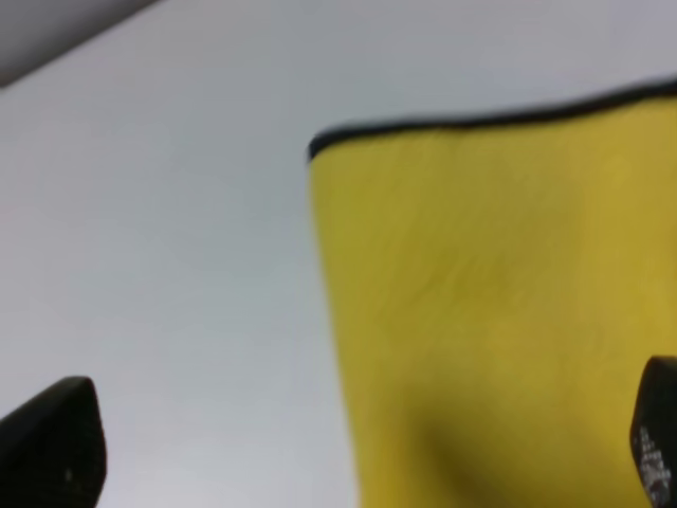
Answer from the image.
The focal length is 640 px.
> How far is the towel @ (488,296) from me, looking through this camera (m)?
The depth is 0.260 m.
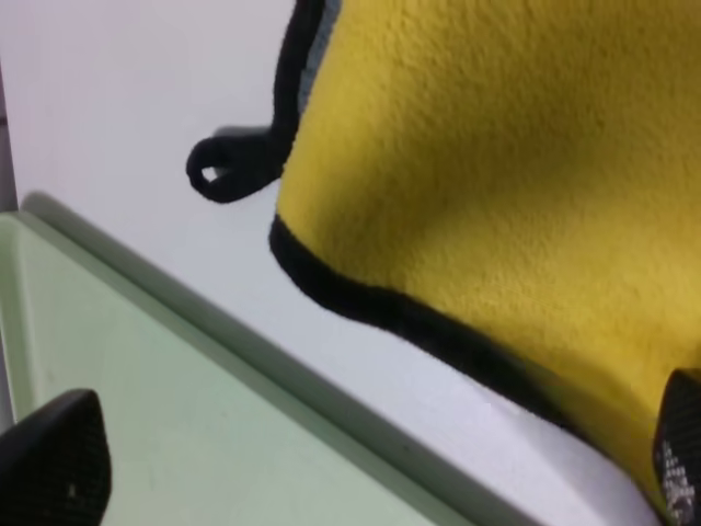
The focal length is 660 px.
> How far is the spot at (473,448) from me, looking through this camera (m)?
The depth is 0.199 m.
